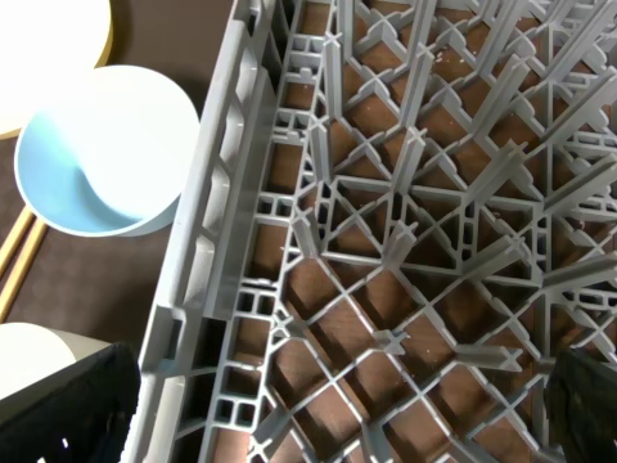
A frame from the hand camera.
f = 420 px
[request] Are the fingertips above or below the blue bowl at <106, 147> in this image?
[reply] below
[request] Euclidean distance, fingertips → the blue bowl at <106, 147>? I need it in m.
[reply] 0.286
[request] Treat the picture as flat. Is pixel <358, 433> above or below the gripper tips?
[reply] below
